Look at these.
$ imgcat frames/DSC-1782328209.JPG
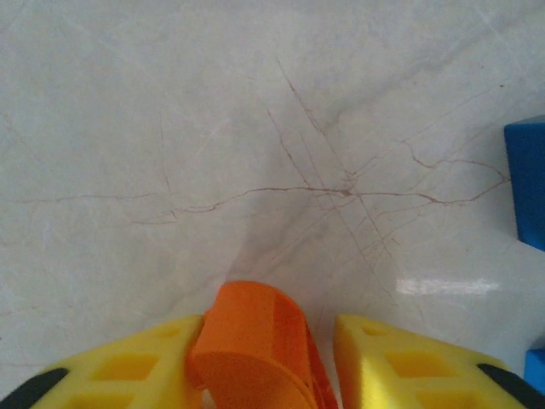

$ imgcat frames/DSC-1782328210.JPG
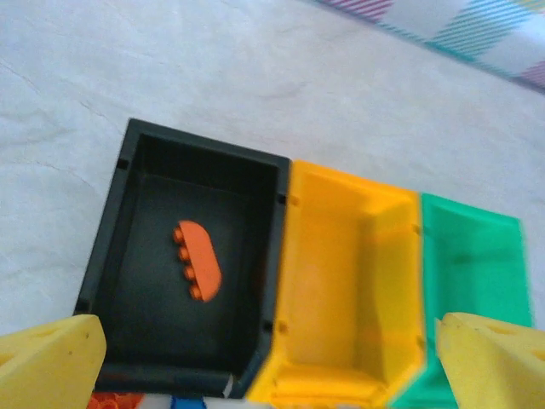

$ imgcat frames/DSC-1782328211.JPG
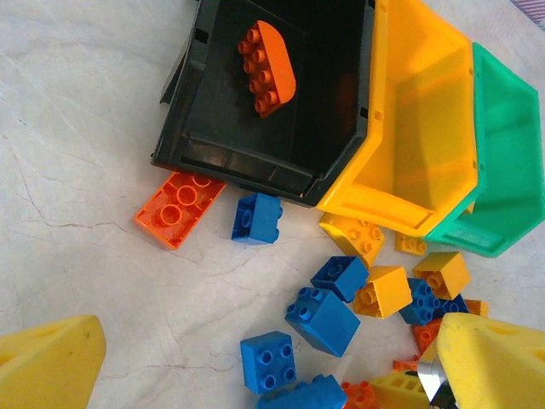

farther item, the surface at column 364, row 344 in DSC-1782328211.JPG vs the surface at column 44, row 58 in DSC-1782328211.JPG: the surface at column 364, row 344 in DSC-1782328211.JPG
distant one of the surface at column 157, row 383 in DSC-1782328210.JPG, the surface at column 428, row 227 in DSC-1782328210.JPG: the surface at column 428, row 227 in DSC-1782328210.JPG
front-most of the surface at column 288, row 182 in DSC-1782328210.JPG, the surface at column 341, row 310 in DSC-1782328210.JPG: the surface at column 288, row 182 in DSC-1782328210.JPG
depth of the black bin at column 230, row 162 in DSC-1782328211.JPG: 21.0cm
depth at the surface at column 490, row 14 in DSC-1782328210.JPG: 43.5cm
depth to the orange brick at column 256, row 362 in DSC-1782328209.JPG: 6.8cm
